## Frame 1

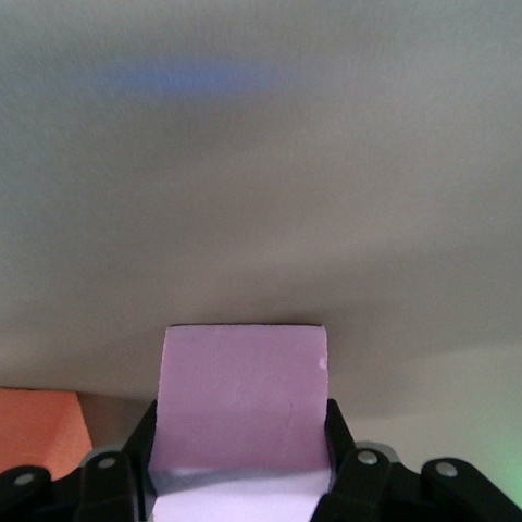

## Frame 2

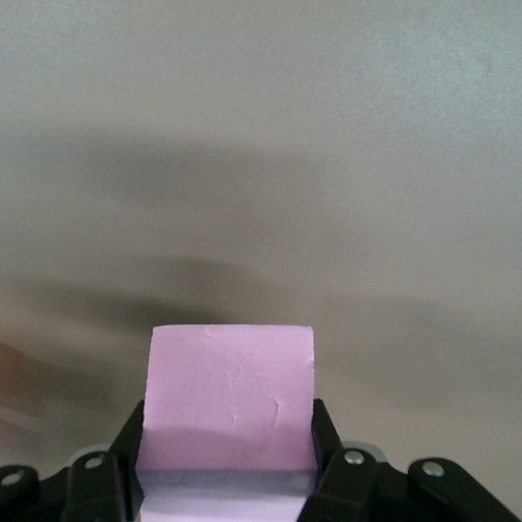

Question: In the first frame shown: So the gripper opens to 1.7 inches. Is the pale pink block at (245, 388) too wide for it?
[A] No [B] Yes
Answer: B

